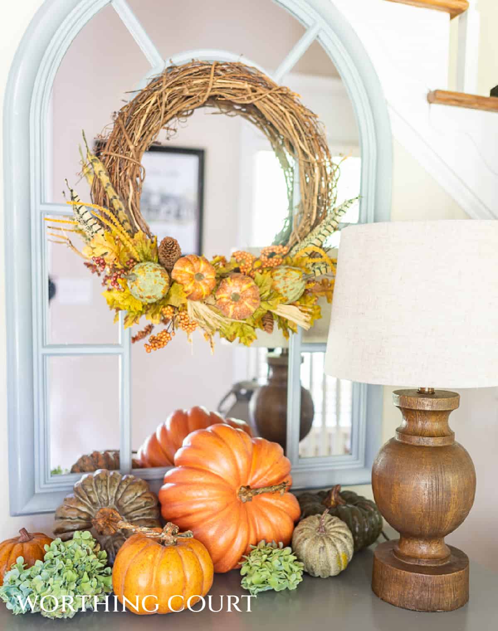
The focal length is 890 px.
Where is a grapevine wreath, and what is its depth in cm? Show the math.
Pixel: (192, 275)
Endpoints: (210, 343), (215, 63)
Apparent size = sqrt((215 - 210)^2 + (343 - 63)^2) = 280 px
Actual size: about 53.6 cm
Distance from the camera = focal length * actual size / apparent size = 890 * 53.6 / 280 = 170.4 cm
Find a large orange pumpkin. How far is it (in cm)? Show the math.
Pixel: (230, 493)
Endpoints: (183, 446), (285, 544)
Apparent size = sqrt((285 - 183)^2 + (544 - 446)^2) = 141 px
Actual size: about 25.9 cm
Distance from the camera = focal length * actual size / apparent size = 890 * 25.9 / 141 = 163.5 cm
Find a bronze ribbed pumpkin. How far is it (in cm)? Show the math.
Pixel: (106, 496)
Endpoints: (56, 517), (156, 498)
Apparent size = sqrt((156 - 56)^2 + (517 - 498)^2) = 102 px
Actual size: about 18.5 cm
Distance from the camera = focal length * actual size / apparent size = 890 * 18.5 / 102 = 161.4 cm
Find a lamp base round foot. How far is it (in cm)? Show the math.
Pixel: (421, 581)
Endpoints: (373, 575), (467, 587)
Apparent size = sqrt((467 - 373)^2 + (587 - 575)^2) = 95 px
Actual size: about 16.4 cm
Distance from the camera = focal length * actual size / apparent size = 890 * 16.4 / 95 = 153.6 cm
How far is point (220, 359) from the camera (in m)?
1.950
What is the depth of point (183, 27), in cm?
186.0
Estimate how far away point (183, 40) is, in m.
1.849
